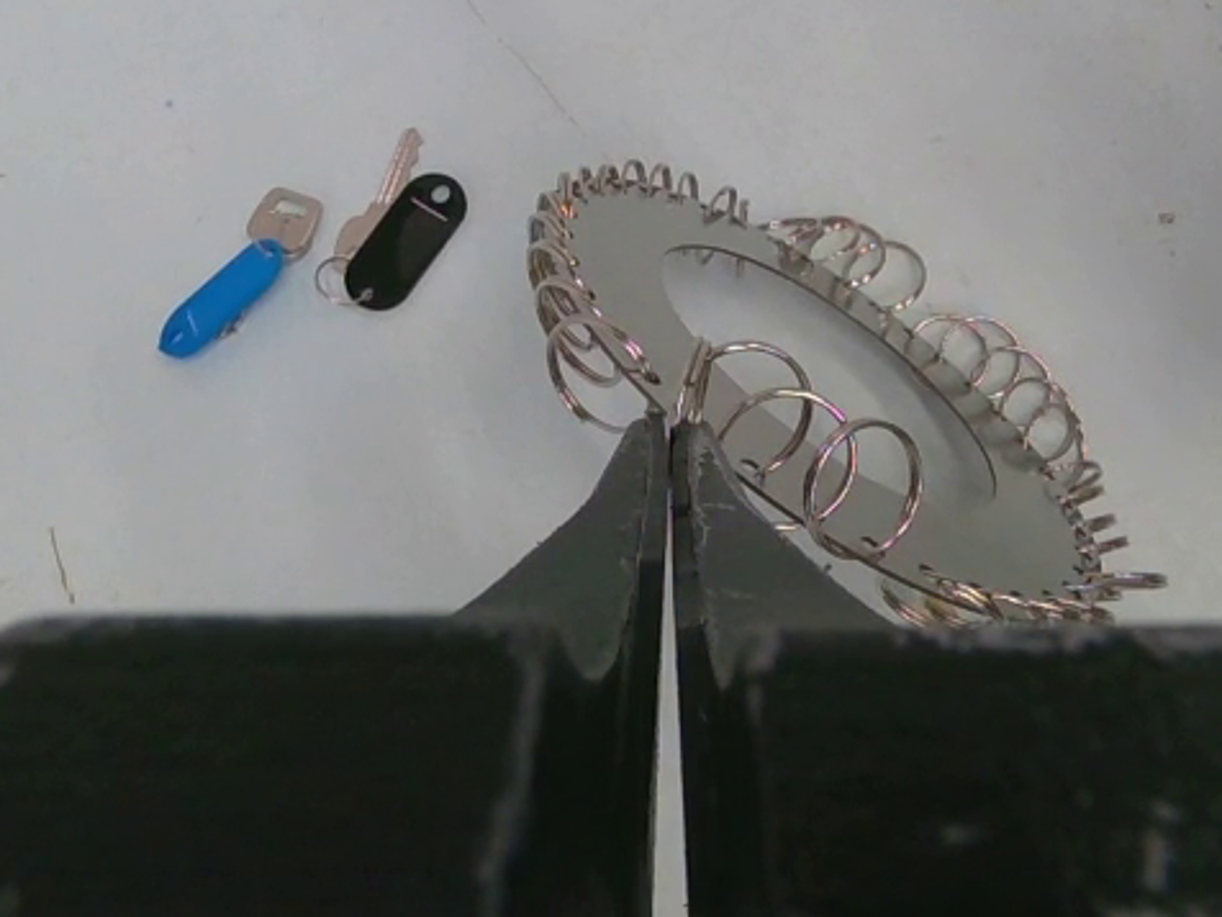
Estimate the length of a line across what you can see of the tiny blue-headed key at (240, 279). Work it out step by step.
Actual size ≈ 6.3 cm
Opposite edges: (179, 356), (306, 198)
Apparent size = sqrt((306 - 179)^2 + (356 - 198)^2) = 203 px
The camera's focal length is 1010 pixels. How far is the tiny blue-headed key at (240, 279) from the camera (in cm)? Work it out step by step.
Distance from the camera = focal length * actual size / apparent size = 1010 * 6.3 / 203 = 31.3 cm
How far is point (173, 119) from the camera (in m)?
0.35
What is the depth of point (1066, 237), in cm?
28.0
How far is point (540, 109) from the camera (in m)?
0.33
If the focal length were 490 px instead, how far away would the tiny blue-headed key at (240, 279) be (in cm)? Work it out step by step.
Distance from the camera = focal length * actual size / apparent size = 490 * 6.3 / 203 = 15.2 cm
